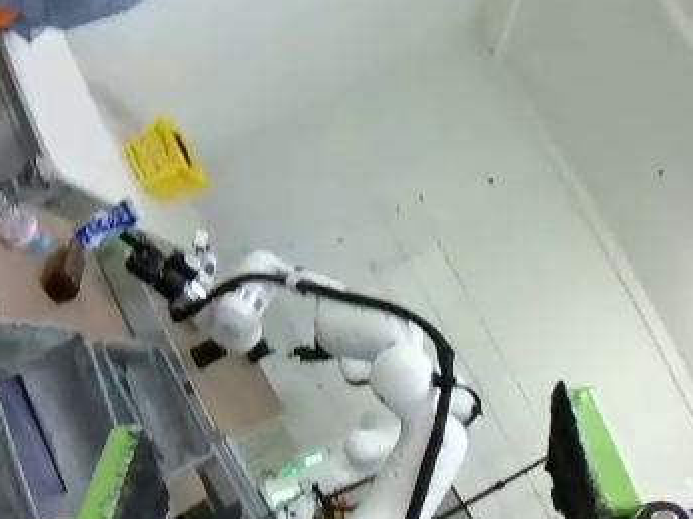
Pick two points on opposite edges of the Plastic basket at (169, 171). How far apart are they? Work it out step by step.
Physical span ≈ 27.3 cm
Edges: (142, 130), (184, 194)
Apparent span = √((184 - 142)² + (194 - 130)²) = 77 px
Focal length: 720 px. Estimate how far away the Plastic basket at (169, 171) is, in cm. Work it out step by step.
Distance from the camera = focal length × physical span / apparent span = 720 × 27.3 / 77 = 255.3 cm
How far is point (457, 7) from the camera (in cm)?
345.9
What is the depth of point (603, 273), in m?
3.642
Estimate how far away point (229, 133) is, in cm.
374.8
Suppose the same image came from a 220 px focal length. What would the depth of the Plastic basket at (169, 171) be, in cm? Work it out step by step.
Distance from the camera = focal length × physical span / apparent span = 220 × 27.3 / 77 = 78.0 cm
